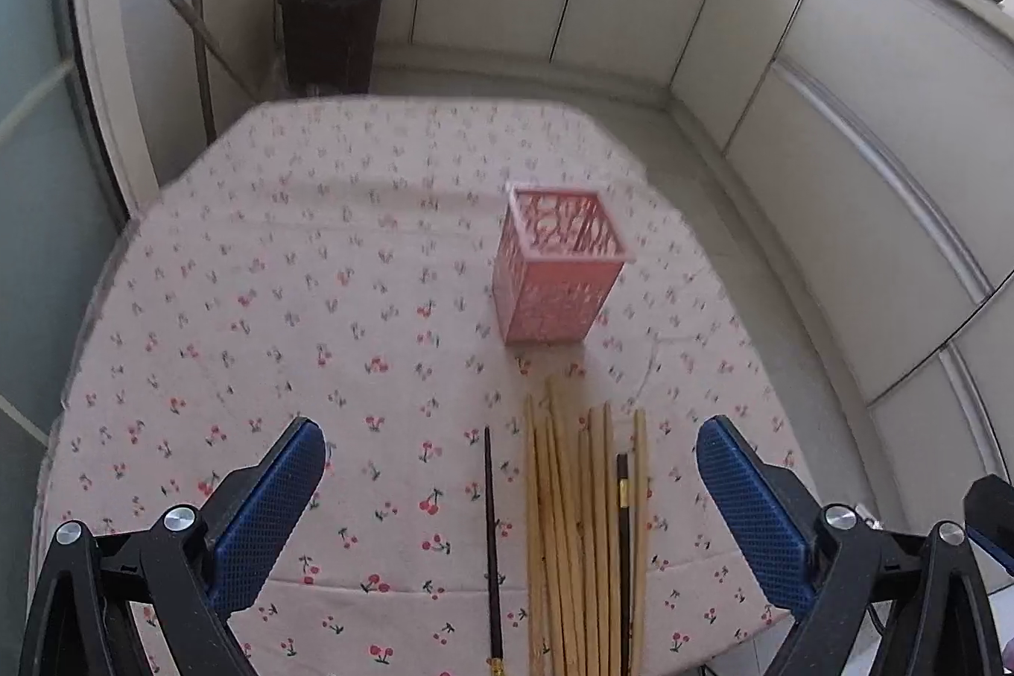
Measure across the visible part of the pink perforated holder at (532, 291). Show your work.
Real size: about 12.0 cm
Edge pixels: (557, 341), (567, 187)
Size in pixels = sqrt((567 - 557)^2 + (341 - 187)^2) = 154 px
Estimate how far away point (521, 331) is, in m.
0.35
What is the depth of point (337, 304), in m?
0.35
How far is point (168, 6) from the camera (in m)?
0.46
